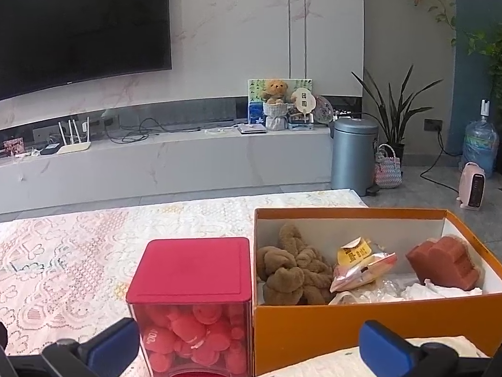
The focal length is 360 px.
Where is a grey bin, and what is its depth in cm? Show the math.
Pixel: (354, 155)
Endpoints: (331, 157), (375, 157)
Size in pixels = 375 - 331 = 44 px
Real size: about 23.8 cm
Distance = focal length * real size / size in pixels = 360 * 23.8 / 44 = 194.7 cm
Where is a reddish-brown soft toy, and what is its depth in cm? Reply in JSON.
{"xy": [445, 262], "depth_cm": 39.0}
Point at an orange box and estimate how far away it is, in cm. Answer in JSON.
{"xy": [320, 331], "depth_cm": 31.1}
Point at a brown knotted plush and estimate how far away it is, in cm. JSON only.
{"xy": [292, 272], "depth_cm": 40.7}
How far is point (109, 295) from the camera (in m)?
0.504
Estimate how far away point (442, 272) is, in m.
0.403
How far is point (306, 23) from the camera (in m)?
1.825
